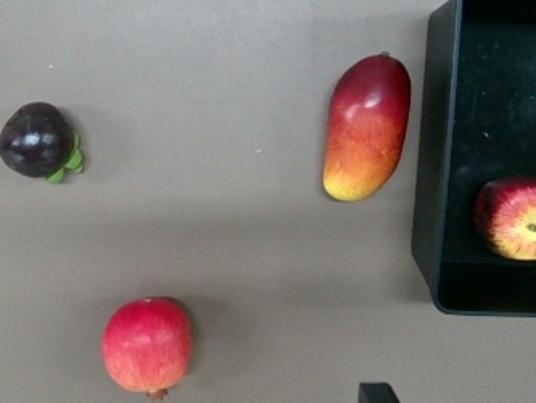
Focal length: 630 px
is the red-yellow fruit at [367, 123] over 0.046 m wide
Yes.
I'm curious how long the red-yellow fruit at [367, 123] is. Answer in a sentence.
It measures roughly 0.115 m.
